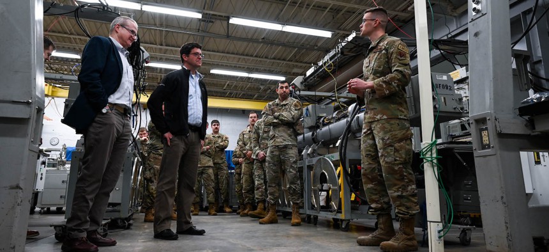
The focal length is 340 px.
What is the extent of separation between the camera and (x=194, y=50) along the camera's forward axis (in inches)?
115

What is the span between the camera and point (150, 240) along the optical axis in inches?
99.2

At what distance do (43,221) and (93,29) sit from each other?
652 cm

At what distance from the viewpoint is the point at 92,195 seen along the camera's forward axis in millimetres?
2084

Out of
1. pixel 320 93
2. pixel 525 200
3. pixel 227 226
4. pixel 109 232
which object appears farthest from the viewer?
pixel 320 93

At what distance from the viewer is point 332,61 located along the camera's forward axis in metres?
4.98

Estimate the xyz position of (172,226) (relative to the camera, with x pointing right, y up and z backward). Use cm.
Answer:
(-115, -112, -378)

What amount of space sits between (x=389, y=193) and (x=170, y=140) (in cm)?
168

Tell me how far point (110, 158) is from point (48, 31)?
28.3ft

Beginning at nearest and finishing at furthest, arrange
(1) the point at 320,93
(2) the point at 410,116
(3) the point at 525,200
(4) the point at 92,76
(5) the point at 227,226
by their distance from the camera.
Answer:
(3) the point at 525,200 → (4) the point at 92,76 → (2) the point at 410,116 → (5) the point at 227,226 → (1) the point at 320,93

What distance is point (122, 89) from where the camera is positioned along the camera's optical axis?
2.33m

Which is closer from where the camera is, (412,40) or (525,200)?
(525,200)

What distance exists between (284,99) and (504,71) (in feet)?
8.81

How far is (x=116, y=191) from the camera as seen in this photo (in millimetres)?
3316

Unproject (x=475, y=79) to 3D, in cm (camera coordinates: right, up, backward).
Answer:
(110, 25, -185)

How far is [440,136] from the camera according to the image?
14.0ft

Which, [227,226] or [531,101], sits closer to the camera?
[531,101]

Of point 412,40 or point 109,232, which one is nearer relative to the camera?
point 109,232

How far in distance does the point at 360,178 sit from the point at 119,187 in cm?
247

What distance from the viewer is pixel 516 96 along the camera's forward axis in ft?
6.44

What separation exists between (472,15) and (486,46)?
237 millimetres

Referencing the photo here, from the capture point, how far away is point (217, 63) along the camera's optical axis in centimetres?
1112

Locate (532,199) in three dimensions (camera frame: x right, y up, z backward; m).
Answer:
(2.10, -0.59, -2.73)
